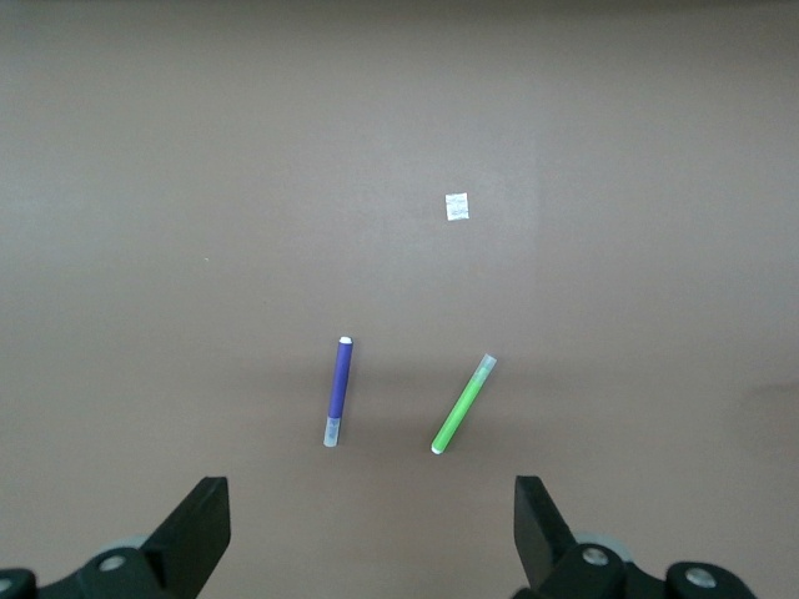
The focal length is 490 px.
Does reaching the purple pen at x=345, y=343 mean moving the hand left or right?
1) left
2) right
1
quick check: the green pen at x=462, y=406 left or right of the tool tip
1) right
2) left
1
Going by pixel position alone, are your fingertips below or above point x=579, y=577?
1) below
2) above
2
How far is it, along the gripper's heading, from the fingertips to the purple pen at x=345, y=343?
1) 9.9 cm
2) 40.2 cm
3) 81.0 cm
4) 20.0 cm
2
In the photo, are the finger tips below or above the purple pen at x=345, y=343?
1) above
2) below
2
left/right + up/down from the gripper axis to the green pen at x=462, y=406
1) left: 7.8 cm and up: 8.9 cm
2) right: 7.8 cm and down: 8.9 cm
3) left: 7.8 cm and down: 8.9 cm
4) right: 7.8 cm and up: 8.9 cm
2
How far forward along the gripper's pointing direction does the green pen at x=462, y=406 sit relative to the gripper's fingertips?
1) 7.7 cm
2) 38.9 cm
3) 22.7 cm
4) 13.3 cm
2
